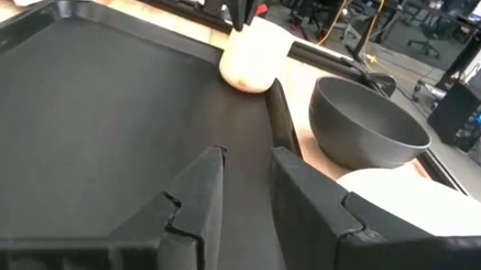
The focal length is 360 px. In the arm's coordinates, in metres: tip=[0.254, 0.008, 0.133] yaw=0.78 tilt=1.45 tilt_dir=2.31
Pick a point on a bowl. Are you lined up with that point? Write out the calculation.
Bowl: pixel (371, 136)
Spot straight below the gripper: below the picture
Offset right in the picture: about 0.192 m
Offset up in the picture: about 0.237 m
Picture right, in the arm's axes = (cos(yaw), sin(yaw)) = (cos(0.78), sin(0.78)) = (0.711, 0.703)
Picture up, in the arm's axes = (-sin(yaw), cos(yaw)) = (-0.703, 0.711)
Move = offset right * picture right + offset up * picture up = 0.192 * (0.711, 0.703) + 0.237 * (-0.703, 0.711) = (-0.030, 0.303) m
Goal = tip + move = (0.254, 0.008) + (-0.030, 0.303) = (0.224, 0.311) m
Distance to move = sqrt((-0.030)^2 + 0.303^2) = 0.304 m
Lined up (within 0.02 m)? 0.304 >= 0.02, so no
